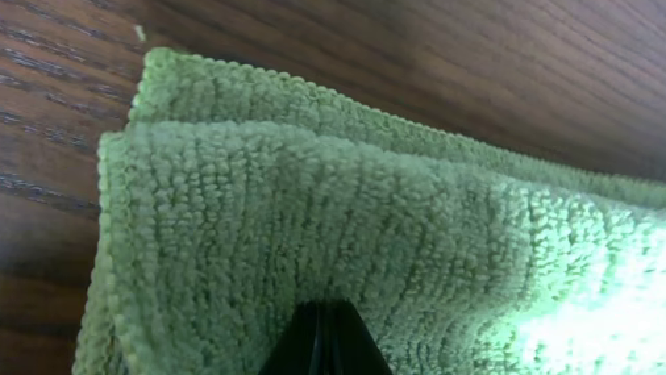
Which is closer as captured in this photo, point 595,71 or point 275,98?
point 275,98

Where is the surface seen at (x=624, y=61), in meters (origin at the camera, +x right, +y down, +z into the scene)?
(0.114, -0.049, 0.167)

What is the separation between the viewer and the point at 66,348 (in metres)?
0.078

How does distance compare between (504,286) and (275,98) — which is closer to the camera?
(275,98)

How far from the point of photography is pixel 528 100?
0.140 metres

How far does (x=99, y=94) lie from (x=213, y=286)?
0.043 meters

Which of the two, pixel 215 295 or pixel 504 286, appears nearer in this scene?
pixel 215 295

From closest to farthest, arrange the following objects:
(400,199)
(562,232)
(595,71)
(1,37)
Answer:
(1,37) < (400,199) < (562,232) < (595,71)

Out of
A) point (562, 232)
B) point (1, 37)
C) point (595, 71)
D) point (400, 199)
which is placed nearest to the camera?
point (1, 37)

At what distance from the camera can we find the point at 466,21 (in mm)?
126

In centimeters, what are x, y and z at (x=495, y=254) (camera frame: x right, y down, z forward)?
(4.2, 1.7, 11.1)

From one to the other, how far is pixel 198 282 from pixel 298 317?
0.067ft

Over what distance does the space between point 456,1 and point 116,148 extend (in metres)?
0.101

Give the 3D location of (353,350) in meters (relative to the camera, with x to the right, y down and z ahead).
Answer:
(0.003, 0.027, 0.070)

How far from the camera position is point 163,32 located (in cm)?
8.6

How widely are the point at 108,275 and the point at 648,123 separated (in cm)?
20.0

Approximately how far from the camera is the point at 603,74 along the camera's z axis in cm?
16.0

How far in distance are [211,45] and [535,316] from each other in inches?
4.40

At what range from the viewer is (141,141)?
0.079 meters

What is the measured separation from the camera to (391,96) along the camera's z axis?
114mm

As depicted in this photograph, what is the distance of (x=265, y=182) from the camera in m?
0.086

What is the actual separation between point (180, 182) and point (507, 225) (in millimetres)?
81

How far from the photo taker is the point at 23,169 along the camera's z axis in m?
0.075
